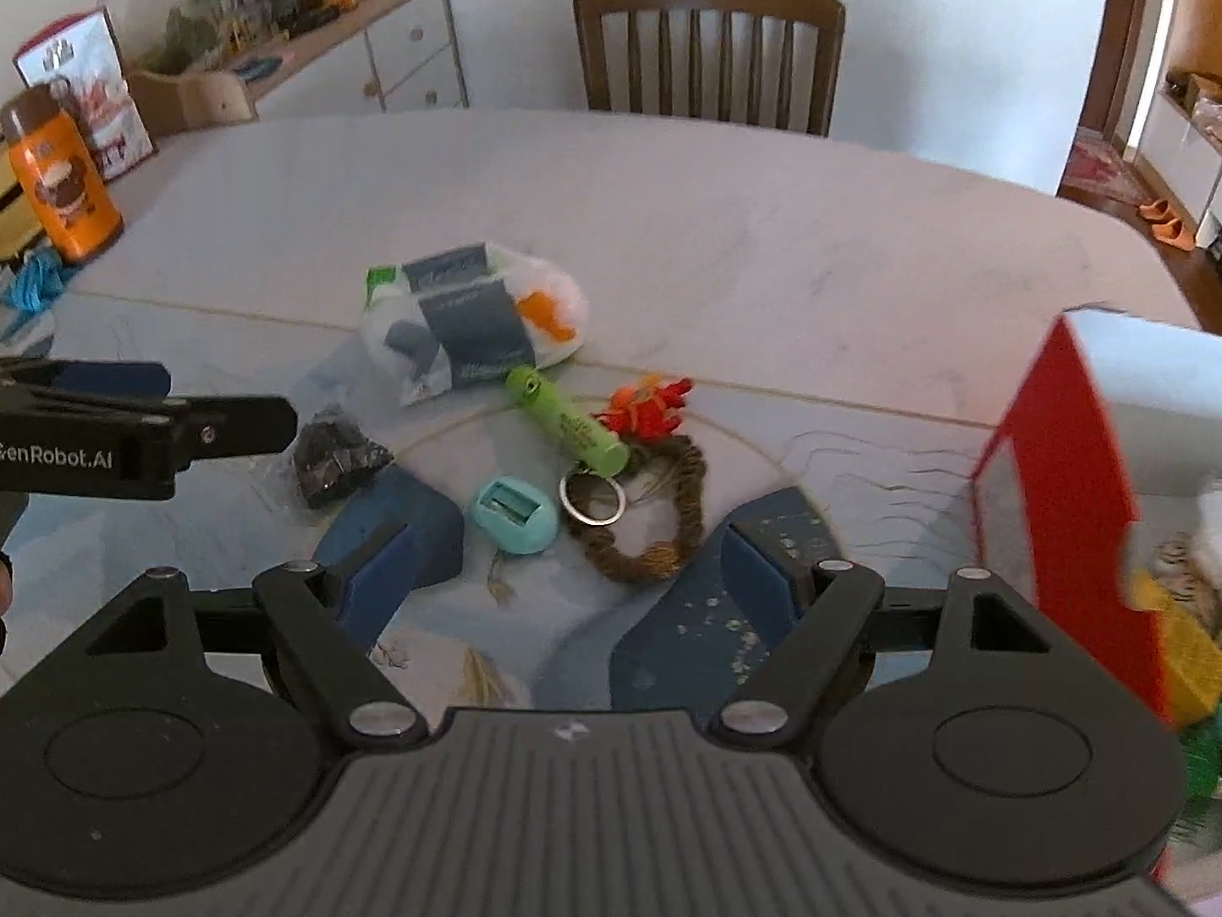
[request] For my lab report, what is the width of the teal case at (x=515, y=514), in centimetres?
[reply] 3.8 centimeters
[request] From the camera, how far is the red box at (x=1075, y=494), in centimetres?
[reply] 16.3 centimeters
[request] How far back from the lens is the teal case at (x=515, y=514), in centimetres?
[reply] 26.3 centimeters
[request] For the log: distance between the red box at (x=1075, y=494) and the teal case at (x=515, y=514), in centimetres?
[reply] 22.0 centimeters
